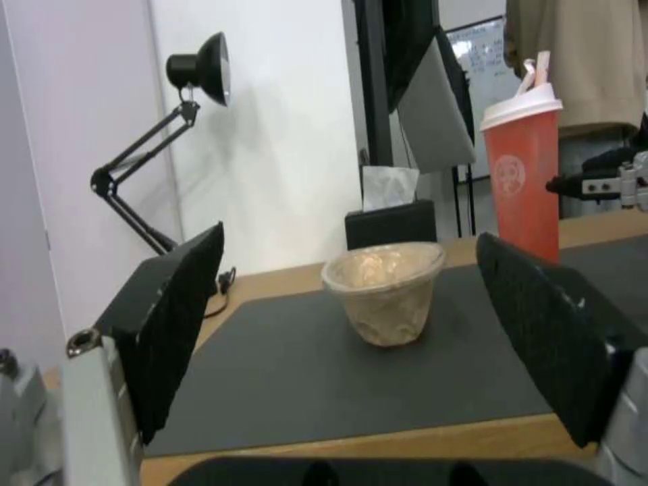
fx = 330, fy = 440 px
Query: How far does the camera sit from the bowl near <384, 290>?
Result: roughly 0.311 meters
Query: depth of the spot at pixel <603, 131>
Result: roughly 1.082 meters
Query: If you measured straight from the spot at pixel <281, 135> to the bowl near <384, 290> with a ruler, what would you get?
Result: roughly 0.668 meters
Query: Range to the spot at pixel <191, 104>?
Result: roughly 0.756 meters
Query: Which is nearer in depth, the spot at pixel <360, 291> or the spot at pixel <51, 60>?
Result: the spot at pixel <360, 291>
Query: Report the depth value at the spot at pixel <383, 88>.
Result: roughly 0.984 meters
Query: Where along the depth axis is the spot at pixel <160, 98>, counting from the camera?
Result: roughly 0.906 meters
